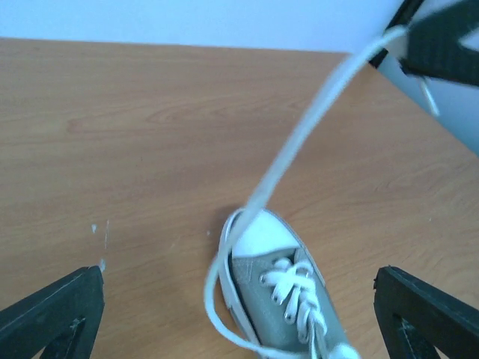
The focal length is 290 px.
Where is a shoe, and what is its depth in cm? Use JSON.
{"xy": [275, 293], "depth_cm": 22.2}
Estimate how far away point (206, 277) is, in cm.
26.5
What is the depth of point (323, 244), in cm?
32.7
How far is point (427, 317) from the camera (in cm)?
6.8
